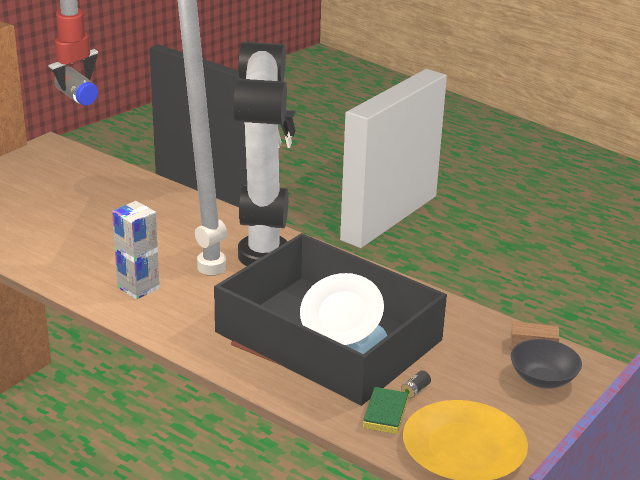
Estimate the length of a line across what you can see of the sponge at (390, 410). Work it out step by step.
Real size: about 7.1 cm
Edges: (368, 407), (403, 413)
Apparent size = sqrt((403 - 368)^2 + (413 - 407)^2) = 36 px
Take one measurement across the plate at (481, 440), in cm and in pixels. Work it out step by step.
Real size: about 23.8 cm
Edges: (403, 440), (526, 440)
Apparent size = 526 - 403 = 123 px
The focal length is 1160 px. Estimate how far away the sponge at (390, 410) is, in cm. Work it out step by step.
Distance from the camera = focal length * real size / apparent size = 1160 * 7.1 / 36 = 228.8 cm
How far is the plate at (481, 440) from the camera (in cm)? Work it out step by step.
Distance from the camera = focal length * real size / apparent size = 1160 * 23.8 / 123 = 224.5 cm
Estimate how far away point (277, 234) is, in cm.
277.3
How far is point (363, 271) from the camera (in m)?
2.60
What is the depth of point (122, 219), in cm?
256.7
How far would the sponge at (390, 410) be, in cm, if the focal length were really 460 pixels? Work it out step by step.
Distance from the camera = focal length * real size / apparent size = 460 * 7.1 / 36 = 90.7 cm
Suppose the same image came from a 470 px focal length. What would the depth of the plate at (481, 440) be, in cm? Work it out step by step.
Distance from the camera = focal length * real size / apparent size = 470 * 23.8 / 123 = 90.9 cm
